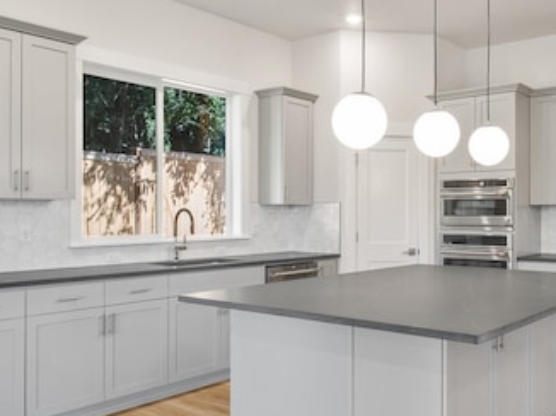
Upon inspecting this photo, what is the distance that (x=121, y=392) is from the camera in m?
4.23

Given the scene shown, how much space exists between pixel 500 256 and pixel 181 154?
9.74ft

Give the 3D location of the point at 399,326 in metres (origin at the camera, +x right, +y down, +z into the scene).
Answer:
(0.43, 0.42, 2.13)

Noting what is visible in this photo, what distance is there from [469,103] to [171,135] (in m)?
2.70

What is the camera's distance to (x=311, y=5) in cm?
533

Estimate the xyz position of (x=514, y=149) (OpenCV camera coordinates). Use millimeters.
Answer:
(2104, -529, 5270)

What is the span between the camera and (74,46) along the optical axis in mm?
4495

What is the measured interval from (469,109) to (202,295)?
12.2 ft

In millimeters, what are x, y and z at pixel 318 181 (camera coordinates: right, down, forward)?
(407, -256, 6051)

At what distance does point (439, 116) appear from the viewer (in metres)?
3.20

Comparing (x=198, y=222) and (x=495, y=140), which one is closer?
(x=495, y=140)

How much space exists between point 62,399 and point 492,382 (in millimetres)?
2623

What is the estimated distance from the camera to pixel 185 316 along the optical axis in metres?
4.62

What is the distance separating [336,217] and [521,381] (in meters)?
3.18

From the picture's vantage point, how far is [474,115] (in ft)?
18.3

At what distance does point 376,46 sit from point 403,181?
1.33 meters

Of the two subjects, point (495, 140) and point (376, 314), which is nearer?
point (376, 314)

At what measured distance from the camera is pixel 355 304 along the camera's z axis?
2.62 metres

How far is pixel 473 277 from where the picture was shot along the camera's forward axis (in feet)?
12.0

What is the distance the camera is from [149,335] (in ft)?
14.4

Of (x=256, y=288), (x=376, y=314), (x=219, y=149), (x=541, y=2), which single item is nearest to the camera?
(x=376, y=314)

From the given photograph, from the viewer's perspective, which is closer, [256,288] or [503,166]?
[256,288]

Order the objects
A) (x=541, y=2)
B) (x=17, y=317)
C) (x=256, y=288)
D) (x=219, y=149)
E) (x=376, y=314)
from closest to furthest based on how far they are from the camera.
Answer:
(x=376, y=314)
(x=256, y=288)
(x=17, y=317)
(x=541, y=2)
(x=219, y=149)
